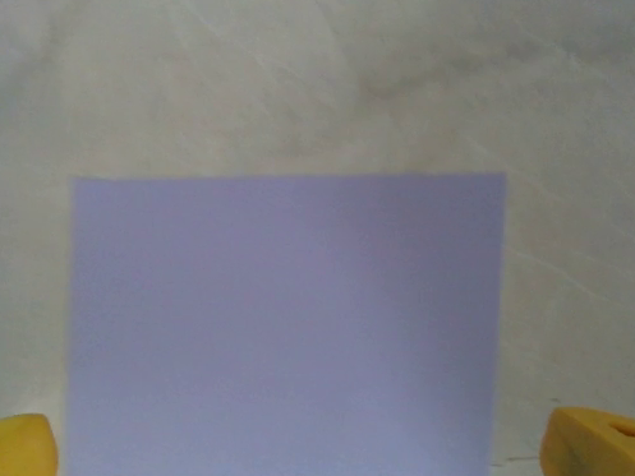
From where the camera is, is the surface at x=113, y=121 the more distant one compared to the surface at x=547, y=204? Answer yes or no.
Yes.

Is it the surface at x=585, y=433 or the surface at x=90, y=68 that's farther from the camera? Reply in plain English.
the surface at x=90, y=68

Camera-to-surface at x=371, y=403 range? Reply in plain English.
That's 0.169 m.

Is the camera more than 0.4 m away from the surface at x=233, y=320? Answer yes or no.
No.

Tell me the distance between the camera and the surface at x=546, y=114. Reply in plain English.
Close to 0.150 m.

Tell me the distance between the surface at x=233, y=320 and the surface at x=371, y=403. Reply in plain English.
It's about 0.061 m.

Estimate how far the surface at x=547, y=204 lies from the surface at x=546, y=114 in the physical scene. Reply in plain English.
Best guess: 0.026 m.

